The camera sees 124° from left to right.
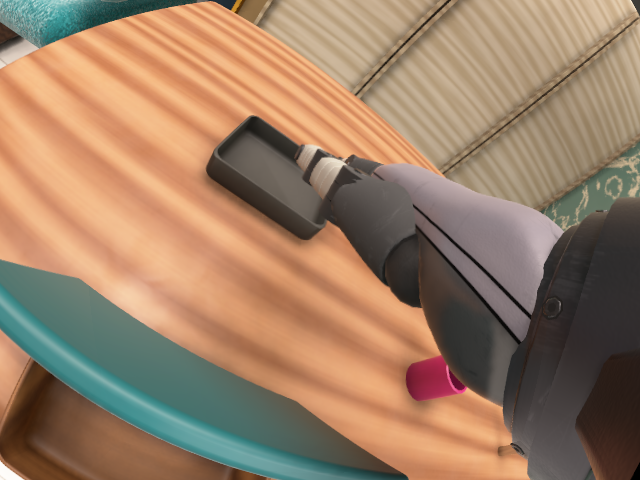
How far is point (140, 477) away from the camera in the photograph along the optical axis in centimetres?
10.9

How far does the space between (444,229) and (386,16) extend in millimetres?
1056

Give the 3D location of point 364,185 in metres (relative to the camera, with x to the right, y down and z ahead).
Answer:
(0.015, -0.019, 0.100)

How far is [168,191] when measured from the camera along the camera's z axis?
218mm

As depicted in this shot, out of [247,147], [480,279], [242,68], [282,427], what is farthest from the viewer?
[242,68]

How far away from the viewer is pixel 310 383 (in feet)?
0.694

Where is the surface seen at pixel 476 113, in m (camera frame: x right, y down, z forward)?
(0.591, -0.477, 0.942)

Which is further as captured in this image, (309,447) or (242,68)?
(242,68)

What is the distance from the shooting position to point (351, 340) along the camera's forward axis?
25.6cm

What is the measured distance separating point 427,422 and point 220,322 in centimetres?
23.5

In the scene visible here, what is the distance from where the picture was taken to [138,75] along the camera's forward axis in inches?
9.91

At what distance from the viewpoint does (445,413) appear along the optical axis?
27.8cm

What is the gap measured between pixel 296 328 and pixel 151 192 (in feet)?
0.525

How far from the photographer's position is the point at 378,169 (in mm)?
120

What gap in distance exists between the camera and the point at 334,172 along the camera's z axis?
0.119 metres

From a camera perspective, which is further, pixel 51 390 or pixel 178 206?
pixel 178 206

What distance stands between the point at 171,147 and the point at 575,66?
4.097 feet

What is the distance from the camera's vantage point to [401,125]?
3.501 feet

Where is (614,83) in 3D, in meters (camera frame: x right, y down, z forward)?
(1.144, -0.608, 0.620)

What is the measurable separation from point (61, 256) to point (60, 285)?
0.113 metres

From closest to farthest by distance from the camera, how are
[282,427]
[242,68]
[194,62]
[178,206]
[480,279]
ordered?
[480,279], [282,427], [178,206], [194,62], [242,68]

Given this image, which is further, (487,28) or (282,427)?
(487,28)

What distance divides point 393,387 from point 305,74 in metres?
0.507
